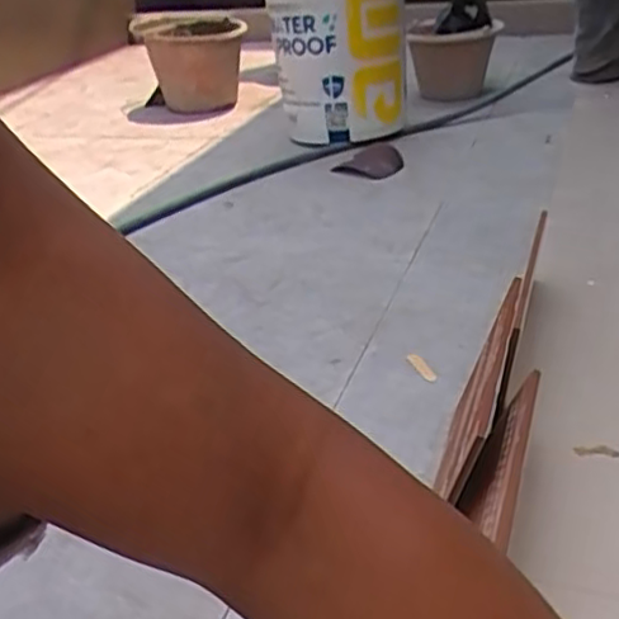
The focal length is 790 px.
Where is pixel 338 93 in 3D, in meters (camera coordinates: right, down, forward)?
(0.055, -0.413, 1.514)

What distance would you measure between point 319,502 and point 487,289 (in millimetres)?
824

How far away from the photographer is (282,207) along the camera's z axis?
1347 millimetres

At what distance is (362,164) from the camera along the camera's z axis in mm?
1468

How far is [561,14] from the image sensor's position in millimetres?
2186

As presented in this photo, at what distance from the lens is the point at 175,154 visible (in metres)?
1.625

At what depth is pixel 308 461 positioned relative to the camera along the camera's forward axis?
10.70 inches

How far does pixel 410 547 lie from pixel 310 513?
3.6 cm

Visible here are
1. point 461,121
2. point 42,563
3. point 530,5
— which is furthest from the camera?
point 530,5

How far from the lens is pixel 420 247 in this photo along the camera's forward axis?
118.4 cm

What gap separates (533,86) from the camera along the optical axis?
187.3cm

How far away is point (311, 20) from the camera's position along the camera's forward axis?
1.463 metres

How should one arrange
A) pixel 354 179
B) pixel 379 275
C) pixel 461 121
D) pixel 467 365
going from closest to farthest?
pixel 467 365, pixel 379 275, pixel 354 179, pixel 461 121

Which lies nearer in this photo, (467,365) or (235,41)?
(467,365)

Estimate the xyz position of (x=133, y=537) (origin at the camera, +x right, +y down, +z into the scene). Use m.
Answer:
(-0.058, 0.076, 0.260)

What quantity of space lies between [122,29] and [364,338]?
79.80 inches

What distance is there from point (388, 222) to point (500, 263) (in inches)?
8.07

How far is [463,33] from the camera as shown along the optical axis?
68.55 inches

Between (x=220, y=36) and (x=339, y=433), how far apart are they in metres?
1.767

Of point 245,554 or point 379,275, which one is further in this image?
point 379,275

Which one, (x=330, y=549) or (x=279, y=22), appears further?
(x=279, y=22)

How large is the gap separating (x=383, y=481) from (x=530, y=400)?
12.26 inches

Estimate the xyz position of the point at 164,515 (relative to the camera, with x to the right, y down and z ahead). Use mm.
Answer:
(-47, 67, 254)
